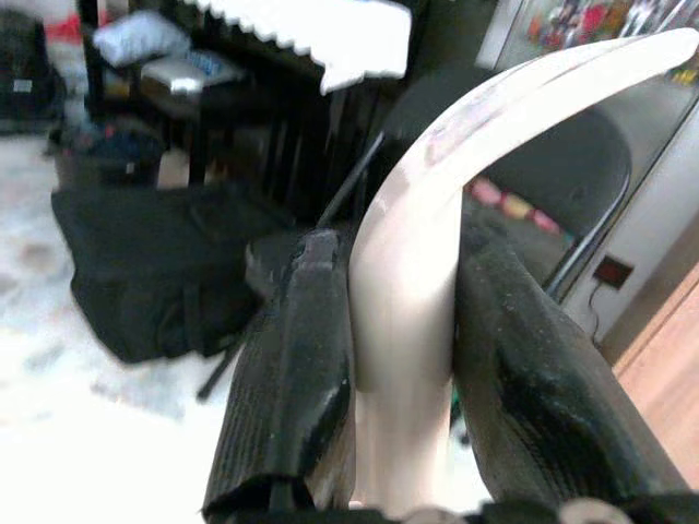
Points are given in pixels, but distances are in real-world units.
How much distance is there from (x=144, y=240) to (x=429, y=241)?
0.935m

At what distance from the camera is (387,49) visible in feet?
2.986

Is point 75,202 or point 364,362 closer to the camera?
point 364,362

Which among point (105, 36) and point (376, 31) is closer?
point (376, 31)

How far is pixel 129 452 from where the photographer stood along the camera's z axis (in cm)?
79.3

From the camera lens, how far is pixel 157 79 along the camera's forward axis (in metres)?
1.113

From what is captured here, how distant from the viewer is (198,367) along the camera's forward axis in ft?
3.187

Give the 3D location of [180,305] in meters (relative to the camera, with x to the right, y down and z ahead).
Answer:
(-0.342, 0.103, 0.891)

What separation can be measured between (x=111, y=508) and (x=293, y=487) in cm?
84.0

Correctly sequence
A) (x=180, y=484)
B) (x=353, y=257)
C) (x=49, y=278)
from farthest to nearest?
1. (x=49, y=278)
2. (x=180, y=484)
3. (x=353, y=257)

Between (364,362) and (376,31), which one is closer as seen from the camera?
(364,362)

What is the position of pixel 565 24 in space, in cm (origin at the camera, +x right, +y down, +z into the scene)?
(46.6, -49.8, 96.2)

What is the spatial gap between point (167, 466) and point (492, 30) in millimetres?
1205

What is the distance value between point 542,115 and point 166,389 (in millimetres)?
982

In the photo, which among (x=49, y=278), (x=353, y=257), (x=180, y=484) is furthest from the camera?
(x=49, y=278)

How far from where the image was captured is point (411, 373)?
0.262ft

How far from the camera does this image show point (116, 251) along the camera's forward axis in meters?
0.853

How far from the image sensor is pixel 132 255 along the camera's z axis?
2.813 ft

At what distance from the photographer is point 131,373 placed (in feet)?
2.985

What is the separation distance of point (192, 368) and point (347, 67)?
71.2cm

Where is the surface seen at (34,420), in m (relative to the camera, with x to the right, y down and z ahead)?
(-0.566, 0.300, 0.791)

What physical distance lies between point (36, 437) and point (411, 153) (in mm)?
958

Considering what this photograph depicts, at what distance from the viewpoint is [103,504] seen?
0.722 m
